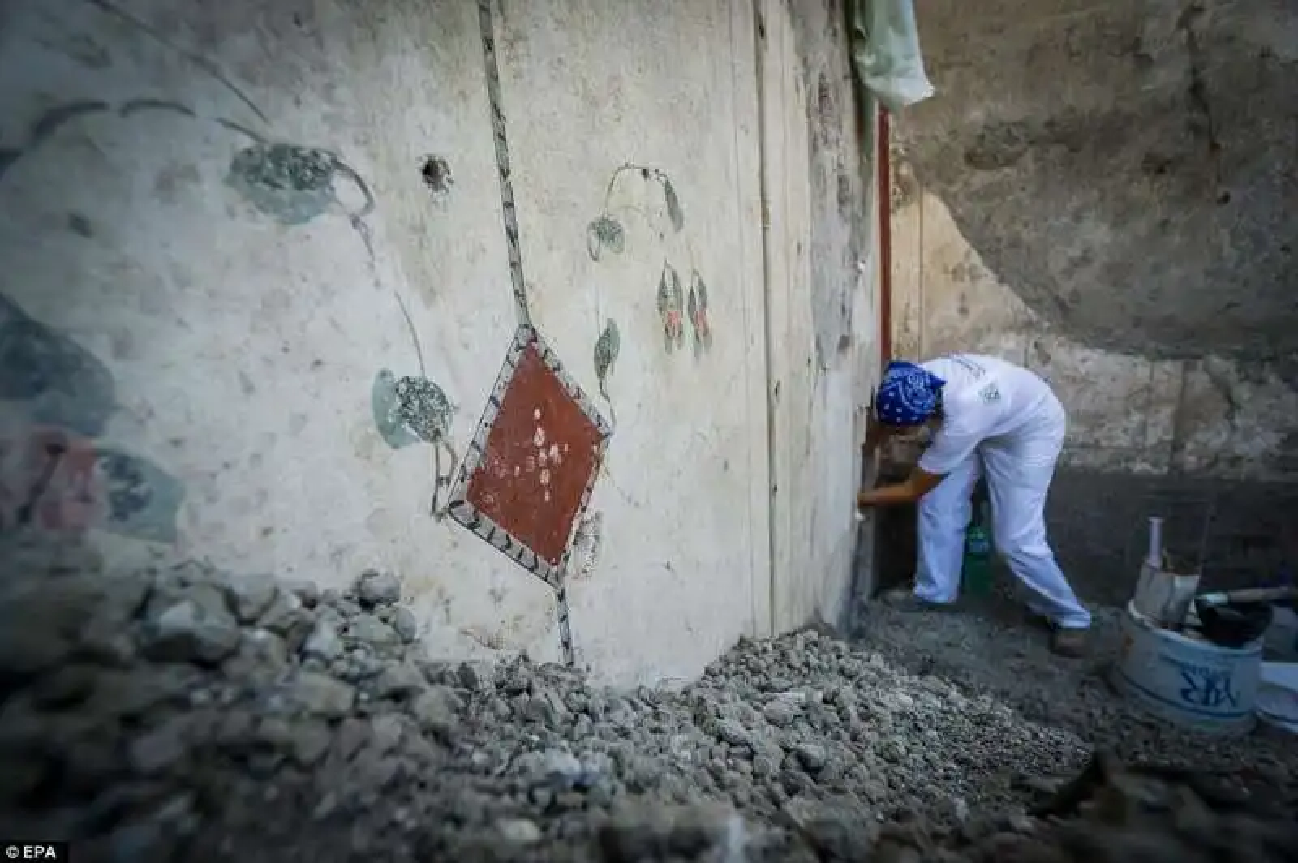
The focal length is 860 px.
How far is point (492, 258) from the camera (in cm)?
129.0
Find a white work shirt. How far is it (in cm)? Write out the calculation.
Location: (987, 407)
Edge pixels: (920, 458), (1048, 390)
Size in the image = sqrt((1048 - 920)^2 + (458 - 390)^2) = 145 px
Real size ≈ 47.5 cm
Depth = focal length * real size / size in the image = 860 * 47.5 / 145 = 281.7 cm
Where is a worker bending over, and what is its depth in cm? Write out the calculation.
Location: (951, 467)
Edge pixels: (938, 360), (1058, 652)
Size in the image = sqrt((1058 - 938)^2 + (652 - 360)^2) = 316 px
Real size ≈ 107.3 cm
Depth = focal length * real size / size in the image = 860 * 107.3 / 316 = 292.0 cm
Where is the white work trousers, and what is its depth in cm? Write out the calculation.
Location: (1008, 523)
Edge pixels: (1003, 442), (1029, 607)
Size in the image = sqrt((1029 - 1003)^2 + (607 - 442)^2) = 167 px
Real size ≈ 57.7 cm
Depth = focal length * real size / size in the image = 860 * 57.7 / 167 = 297.1 cm
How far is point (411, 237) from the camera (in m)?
1.19
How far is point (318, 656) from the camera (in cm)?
108.8
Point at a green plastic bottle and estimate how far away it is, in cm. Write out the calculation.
Location: (977, 557)
Edge pixels: (975, 596), (980, 506)
Size in the image = sqrt((980 - 975)^2 + (596 - 506)^2) = 90 px
Real size ≈ 34.2 cm
Depth = focal length * real size / size in the image = 860 * 34.2 / 90 = 326.8 cm
